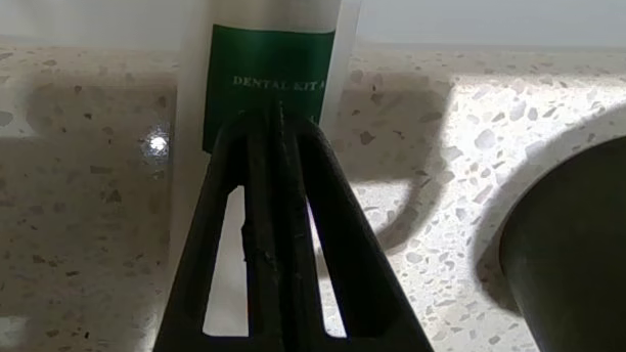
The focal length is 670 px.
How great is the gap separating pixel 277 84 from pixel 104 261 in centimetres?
7.2

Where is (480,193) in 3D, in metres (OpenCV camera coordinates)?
(0.042, 0.004, 0.178)

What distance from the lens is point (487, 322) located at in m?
0.21

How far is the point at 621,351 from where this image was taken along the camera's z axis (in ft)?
0.47

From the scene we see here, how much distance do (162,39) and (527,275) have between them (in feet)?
0.35

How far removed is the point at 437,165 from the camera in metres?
0.17

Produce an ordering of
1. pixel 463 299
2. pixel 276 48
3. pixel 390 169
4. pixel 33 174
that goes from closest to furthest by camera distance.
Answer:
pixel 276 48, pixel 33 174, pixel 390 169, pixel 463 299

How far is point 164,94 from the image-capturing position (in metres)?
0.14

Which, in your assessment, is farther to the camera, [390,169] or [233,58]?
[390,169]

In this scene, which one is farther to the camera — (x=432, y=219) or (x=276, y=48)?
(x=432, y=219)

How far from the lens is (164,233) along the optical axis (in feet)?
0.54

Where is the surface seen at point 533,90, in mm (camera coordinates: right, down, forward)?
(50, -20, 161)

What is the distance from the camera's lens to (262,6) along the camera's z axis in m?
0.12

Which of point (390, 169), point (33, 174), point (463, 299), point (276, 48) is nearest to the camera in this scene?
point (276, 48)

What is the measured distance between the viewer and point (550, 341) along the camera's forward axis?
166 mm

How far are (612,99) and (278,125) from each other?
0.09m

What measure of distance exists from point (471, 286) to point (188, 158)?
10.0cm

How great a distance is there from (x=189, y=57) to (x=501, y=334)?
0.463ft

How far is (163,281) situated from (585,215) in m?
0.10

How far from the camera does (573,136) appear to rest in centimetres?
17.2

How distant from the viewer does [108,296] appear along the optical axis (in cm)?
17.3

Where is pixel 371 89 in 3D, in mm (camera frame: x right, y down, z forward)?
(12, -19, 151)

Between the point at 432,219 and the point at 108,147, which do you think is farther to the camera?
the point at 432,219
